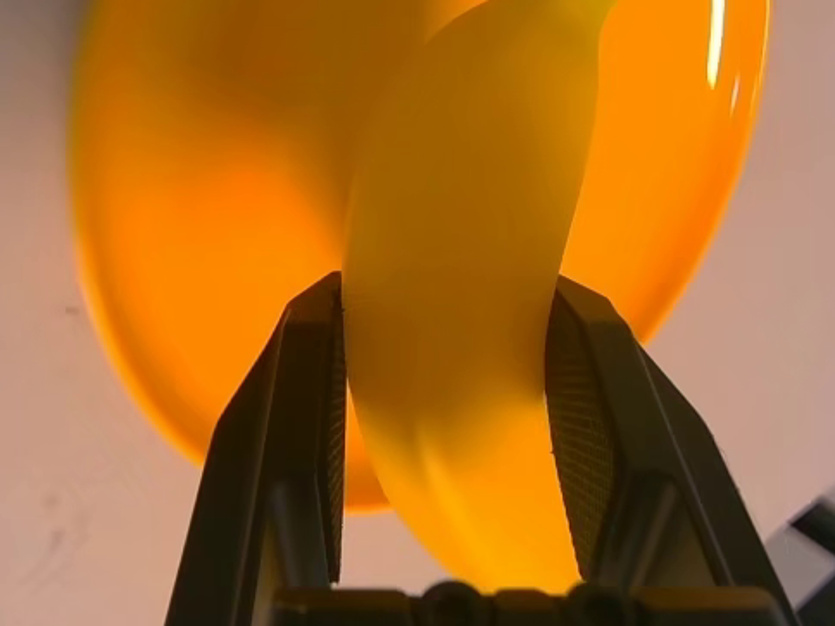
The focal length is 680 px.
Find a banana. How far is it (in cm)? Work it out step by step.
Position in the image: (475, 150)
Endpoints: (349, 220), (565, 247)
Size in pixels = √((565 - 349)² + (247 - 220)²) = 218 px
Real size ≈ 3.5 cm
Distance = focal length × real size / size in pixels = 680 × 3.5 / 218 = 10.9 cm
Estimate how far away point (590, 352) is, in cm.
9.9
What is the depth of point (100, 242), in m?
0.139
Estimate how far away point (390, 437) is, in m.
0.120
